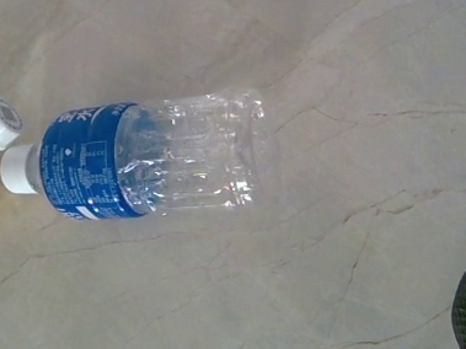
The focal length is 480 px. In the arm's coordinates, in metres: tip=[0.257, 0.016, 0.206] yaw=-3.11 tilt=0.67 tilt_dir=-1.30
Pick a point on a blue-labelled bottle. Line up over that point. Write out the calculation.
Blue-labelled bottle: at (156, 156)
Spot straight below the gripper: (275, 237)
Gap right in the picture ≈ -0.063 m
Gap up in the picture ≈ 0.046 m
Picture right, in the arm's axes = (cos(yaw), sin(yaw)) = (cos(-3.11), sin(-3.11)) = (-1.000, -0.032)
Picture up, in the arm's axes = (-sin(yaw), cos(yaw)) = (0.032, -1.000)
Move = gap right × picture right + gap up × picture up = -0.063 × (-1.000, -0.032) + 0.046 × (0.032, -1.000) = (0.064, -0.044) m
New position = tip + move = (0.257, 0.016) + (0.064, -0.044) = (0.321, -0.028) m
Length of the move = √(0.064² + (-0.044)²) = 0.078 m
Lined up before moving (within 0.02 m)? 0.078 ≥ 0.02, so no
